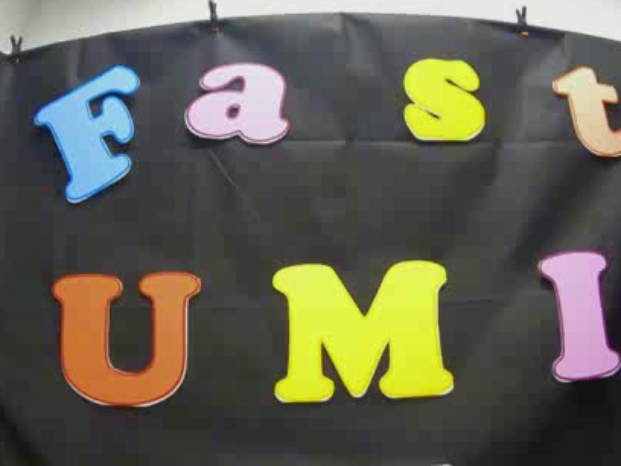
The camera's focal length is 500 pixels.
distance camera to the surface at (78, 384) - 34 inches
est. distance the surface at (46, 70) to the surface at (509, 84) - 47 inches
the surface at (394, 26) distance to camera - 45 inches
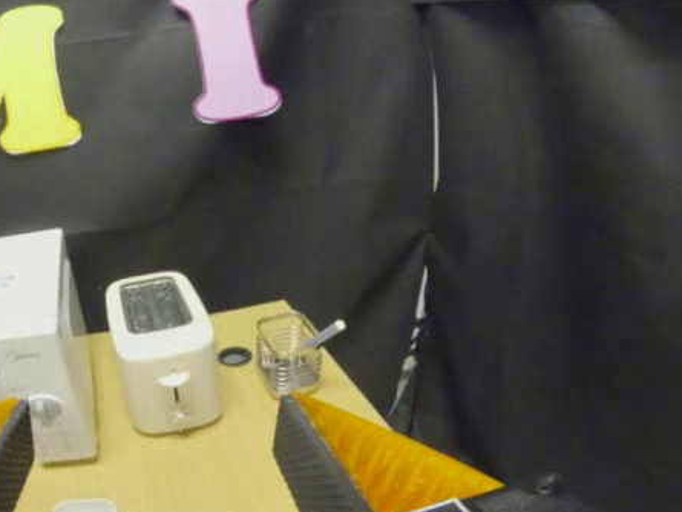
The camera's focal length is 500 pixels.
distance camera to the surface at (86, 37) - 28 inches
est. distance the surface at (86, 37) to the surface at (137, 376) - 26 inches
the surface at (51, 161) distance to camera - 29 inches
